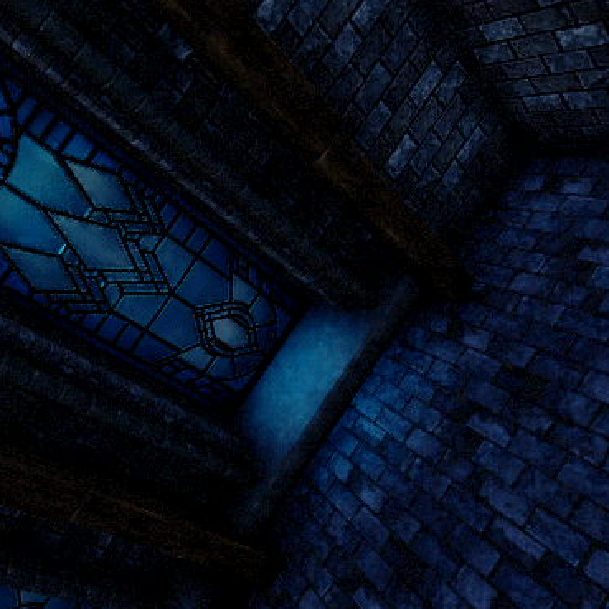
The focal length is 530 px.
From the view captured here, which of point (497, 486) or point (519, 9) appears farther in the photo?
point (519, 9)

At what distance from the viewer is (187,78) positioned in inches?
134

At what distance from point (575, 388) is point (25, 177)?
387 cm

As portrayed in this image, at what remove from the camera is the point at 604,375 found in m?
3.44

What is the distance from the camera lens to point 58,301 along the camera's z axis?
3.72 metres

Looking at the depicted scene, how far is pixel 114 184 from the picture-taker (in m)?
3.72

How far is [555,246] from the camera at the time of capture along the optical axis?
423 cm

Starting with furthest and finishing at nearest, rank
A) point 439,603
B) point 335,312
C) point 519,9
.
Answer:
point 335,312 > point 519,9 > point 439,603

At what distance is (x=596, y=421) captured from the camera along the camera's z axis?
10.9ft

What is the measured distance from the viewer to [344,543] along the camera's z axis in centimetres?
407

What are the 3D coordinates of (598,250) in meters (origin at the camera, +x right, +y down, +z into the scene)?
(2.14, -0.39, 3.96)

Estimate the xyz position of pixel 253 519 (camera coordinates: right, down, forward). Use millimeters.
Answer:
(-411, 1698, 4101)

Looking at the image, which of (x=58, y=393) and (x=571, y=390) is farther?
(x=571, y=390)

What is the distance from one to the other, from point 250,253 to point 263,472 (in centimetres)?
179

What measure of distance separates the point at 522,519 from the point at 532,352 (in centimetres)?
118

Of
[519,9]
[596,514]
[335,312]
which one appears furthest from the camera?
[335,312]

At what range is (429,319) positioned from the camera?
15.5 ft

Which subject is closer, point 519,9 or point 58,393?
point 58,393

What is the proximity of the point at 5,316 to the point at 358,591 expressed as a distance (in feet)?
10.3

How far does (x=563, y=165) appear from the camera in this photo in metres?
4.62

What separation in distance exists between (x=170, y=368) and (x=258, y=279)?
3.40 ft

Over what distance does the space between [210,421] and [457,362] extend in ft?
6.93

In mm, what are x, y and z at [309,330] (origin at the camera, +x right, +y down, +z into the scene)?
(34, 242, 4655)
